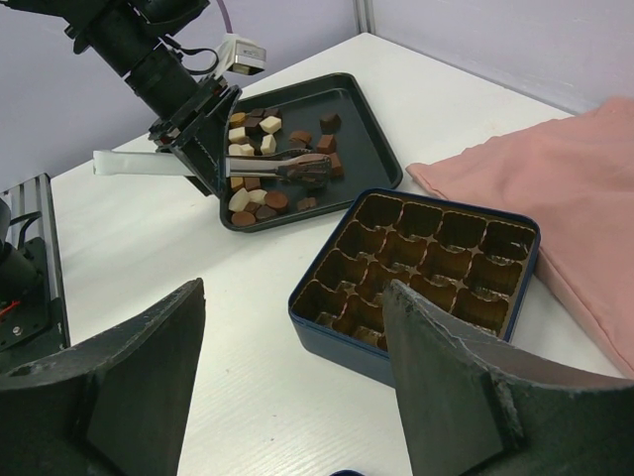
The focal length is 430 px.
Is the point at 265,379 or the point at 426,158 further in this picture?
the point at 426,158

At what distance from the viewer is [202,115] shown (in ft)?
1.433

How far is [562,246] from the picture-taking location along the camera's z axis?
425mm

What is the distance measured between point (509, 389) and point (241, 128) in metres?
0.694

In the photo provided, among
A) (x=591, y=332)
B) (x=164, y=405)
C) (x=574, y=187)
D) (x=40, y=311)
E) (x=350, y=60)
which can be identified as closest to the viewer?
(x=164, y=405)

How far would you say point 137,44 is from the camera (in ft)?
1.306

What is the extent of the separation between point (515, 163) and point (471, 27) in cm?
33.3

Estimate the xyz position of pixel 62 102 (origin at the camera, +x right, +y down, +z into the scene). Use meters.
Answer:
(-0.453, -0.241, 0.738)

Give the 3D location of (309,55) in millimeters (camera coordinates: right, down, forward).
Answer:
(-17, -397, 930)

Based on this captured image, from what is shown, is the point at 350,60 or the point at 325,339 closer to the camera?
the point at 325,339

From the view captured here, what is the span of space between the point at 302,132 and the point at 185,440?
1.470 ft

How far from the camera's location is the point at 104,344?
0.086m

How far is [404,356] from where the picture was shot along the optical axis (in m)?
0.120

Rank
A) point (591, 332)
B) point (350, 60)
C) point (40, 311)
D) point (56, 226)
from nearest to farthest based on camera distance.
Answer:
1. point (591, 332)
2. point (40, 311)
3. point (56, 226)
4. point (350, 60)

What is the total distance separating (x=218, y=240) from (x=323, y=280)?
19.4 centimetres

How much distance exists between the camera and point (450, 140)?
0.603m

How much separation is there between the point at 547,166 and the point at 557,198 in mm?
50

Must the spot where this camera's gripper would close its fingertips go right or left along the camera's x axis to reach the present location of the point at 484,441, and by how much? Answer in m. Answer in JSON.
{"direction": "right", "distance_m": 0.036}

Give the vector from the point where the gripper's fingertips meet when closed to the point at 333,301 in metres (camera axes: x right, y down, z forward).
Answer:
(0.024, 0.044, 0.263)

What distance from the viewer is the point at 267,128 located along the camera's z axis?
69.1cm

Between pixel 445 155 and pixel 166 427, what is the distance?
0.546 m

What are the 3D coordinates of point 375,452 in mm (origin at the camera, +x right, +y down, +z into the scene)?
(47, 171, 342)

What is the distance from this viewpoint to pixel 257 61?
479 mm

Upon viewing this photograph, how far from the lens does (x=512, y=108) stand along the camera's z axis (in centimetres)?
62.7

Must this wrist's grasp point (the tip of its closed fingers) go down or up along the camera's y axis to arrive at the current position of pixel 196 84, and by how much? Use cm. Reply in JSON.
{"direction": "up", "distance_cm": 17.9}

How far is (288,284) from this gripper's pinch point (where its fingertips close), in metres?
0.334

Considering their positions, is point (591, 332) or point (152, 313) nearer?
point (152, 313)
